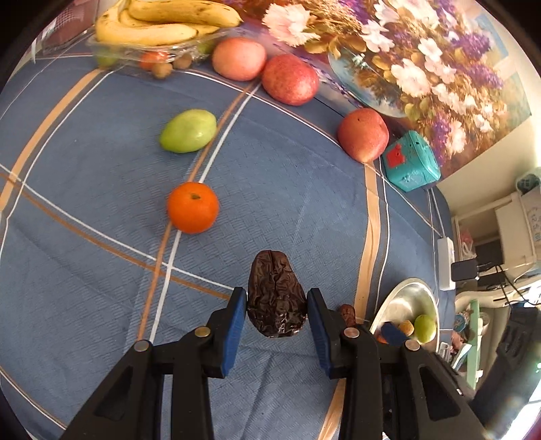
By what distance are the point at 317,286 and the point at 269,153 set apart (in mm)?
146

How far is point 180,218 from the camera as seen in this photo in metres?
0.137

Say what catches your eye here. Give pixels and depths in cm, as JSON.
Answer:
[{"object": "green fruit", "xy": [188, 130], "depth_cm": 14.8}, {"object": "teal box", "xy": [410, 166], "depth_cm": 26.8}, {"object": "dark wrinkled date", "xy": [276, 294], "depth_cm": 11.5}, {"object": "tangerine", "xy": [192, 207], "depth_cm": 13.7}]

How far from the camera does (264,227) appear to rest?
188mm

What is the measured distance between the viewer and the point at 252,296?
0.119 metres

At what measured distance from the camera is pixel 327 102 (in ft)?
0.944

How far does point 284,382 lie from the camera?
161 mm

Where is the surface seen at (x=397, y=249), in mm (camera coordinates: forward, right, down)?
(263, 179, 17)

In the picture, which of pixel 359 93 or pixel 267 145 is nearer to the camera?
pixel 267 145

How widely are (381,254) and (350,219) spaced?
6.8 centimetres

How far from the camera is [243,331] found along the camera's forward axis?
0.159m

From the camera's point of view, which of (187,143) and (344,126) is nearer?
(187,143)

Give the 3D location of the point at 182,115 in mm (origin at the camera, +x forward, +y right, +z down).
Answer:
(145, -79, -106)

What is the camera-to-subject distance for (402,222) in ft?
0.948

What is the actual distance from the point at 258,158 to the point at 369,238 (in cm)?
16.3

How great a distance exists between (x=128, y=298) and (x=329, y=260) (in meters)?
0.191

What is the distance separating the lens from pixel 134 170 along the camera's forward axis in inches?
5.80

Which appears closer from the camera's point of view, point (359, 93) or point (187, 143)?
point (187, 143)
